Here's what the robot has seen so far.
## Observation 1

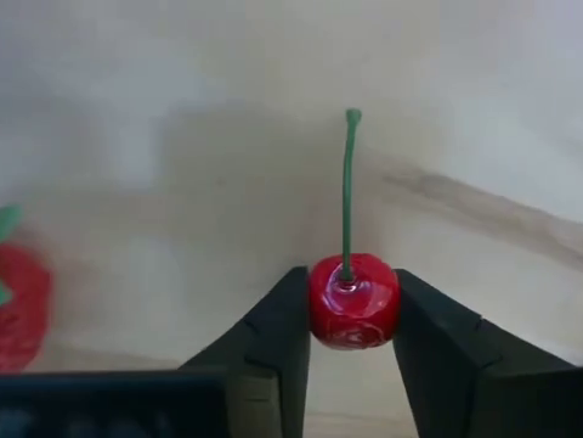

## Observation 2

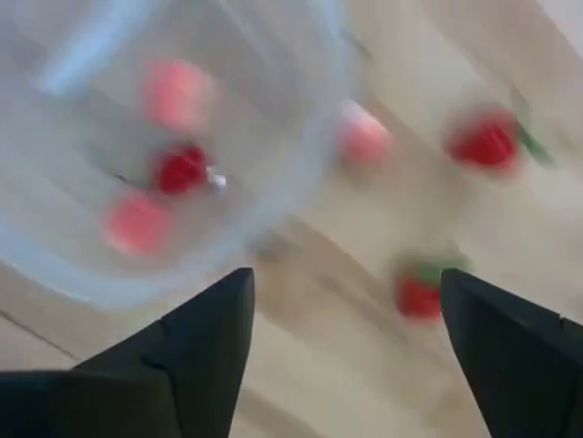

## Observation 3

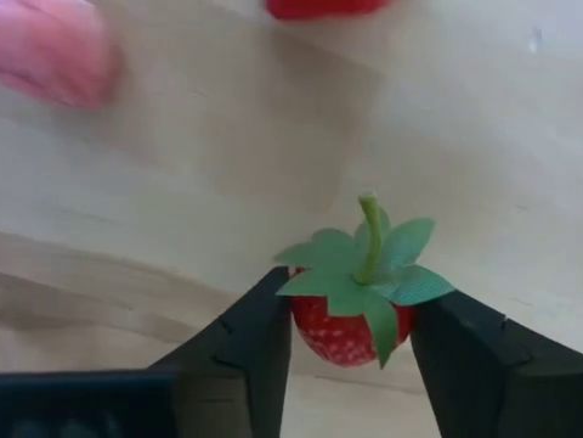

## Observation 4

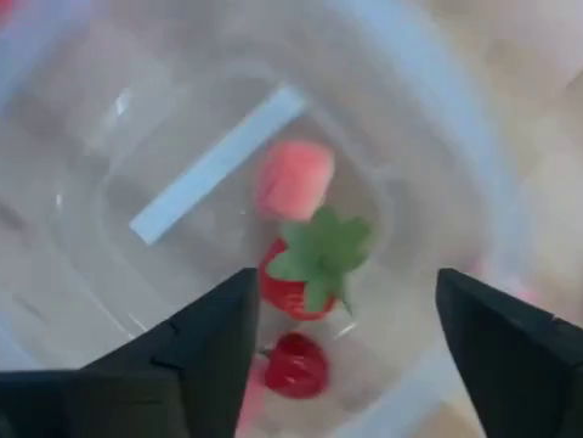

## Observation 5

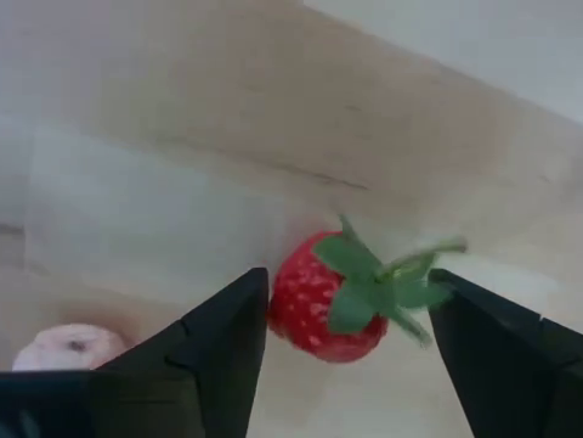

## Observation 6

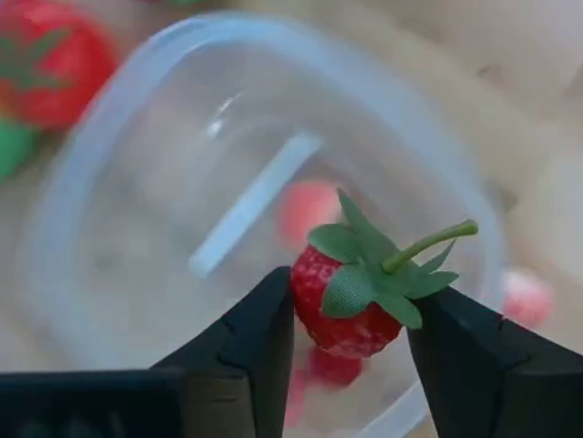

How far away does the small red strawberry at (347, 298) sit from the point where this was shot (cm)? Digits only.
8.3
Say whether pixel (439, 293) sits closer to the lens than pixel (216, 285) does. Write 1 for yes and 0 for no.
1
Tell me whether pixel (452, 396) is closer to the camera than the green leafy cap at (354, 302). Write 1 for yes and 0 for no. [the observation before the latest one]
0
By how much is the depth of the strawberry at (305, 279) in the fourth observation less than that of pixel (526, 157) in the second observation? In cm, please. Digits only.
5.4
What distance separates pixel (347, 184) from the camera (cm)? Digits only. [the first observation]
9.8
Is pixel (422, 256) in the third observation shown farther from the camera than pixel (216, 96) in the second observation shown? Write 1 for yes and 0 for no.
0
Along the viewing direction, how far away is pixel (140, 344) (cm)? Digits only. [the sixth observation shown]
22.8
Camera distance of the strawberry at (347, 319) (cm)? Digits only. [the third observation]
9.0
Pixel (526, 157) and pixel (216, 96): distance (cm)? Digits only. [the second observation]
16.4
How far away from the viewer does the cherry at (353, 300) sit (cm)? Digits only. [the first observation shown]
9.0
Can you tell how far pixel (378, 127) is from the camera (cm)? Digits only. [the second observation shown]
19.8
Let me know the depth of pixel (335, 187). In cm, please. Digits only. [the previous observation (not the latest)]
10.2
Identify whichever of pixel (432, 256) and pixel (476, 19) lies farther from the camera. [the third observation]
pixel (432, 256)
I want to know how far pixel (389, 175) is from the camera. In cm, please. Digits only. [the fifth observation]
10.0
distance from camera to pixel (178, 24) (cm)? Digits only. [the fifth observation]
8.6
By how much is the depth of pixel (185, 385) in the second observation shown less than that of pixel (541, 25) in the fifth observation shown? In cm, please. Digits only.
2.1
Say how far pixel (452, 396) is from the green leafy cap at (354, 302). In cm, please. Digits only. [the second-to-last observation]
7.9
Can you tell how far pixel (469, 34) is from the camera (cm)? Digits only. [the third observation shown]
9.7
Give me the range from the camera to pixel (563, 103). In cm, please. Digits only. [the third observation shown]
10.1
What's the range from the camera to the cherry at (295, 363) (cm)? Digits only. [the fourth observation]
16.0
